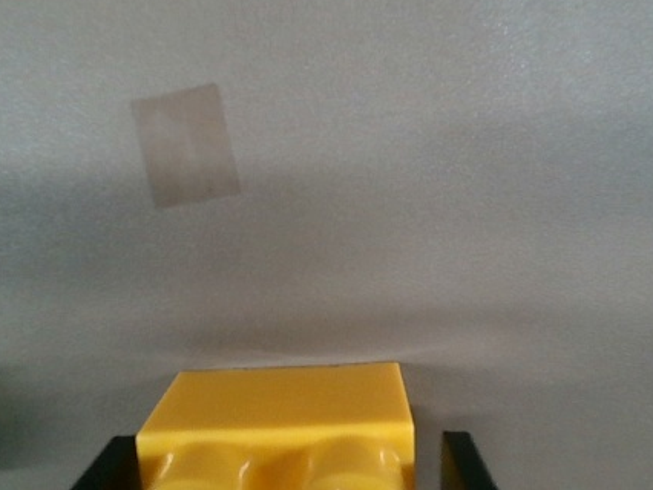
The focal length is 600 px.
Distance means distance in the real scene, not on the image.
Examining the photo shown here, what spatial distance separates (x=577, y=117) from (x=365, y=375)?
8.9 centimetres

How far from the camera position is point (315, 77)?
0.507 feet

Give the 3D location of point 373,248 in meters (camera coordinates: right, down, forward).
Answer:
(0.013, 0.001, 0.162)

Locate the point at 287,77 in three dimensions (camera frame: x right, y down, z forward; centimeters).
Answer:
(-1.0, -4.4, 15.5)

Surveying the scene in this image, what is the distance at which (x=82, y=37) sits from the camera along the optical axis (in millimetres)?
153

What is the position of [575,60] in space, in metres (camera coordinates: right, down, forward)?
(0.065, -0.049, 0.153)

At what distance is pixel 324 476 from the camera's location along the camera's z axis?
0.120m

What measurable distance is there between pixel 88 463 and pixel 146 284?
0.184 ft

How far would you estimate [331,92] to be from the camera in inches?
6.11

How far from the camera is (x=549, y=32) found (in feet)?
0.500

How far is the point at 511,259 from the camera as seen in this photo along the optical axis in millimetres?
162

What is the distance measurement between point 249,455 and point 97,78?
10.2 centimetres

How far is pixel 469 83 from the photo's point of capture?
155mm

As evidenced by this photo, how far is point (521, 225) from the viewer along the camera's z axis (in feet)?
0.527

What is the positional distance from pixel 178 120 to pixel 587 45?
0.359 feet

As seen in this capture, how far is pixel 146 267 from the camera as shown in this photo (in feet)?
0.535

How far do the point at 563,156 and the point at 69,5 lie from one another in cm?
13.6

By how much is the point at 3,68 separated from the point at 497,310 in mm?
147
